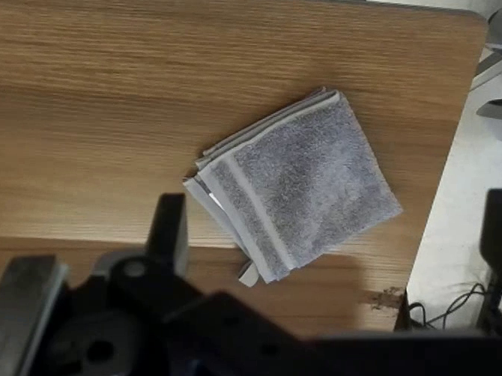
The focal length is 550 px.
> Is the towel seen at (290, 188)'s width under 9 cm? (Y/N)
N.
> Depth reading at the towel seen at (290, 188), in cm? Use a full sentence.
The depth of the towel seen at (290, 188) is 58 cm.
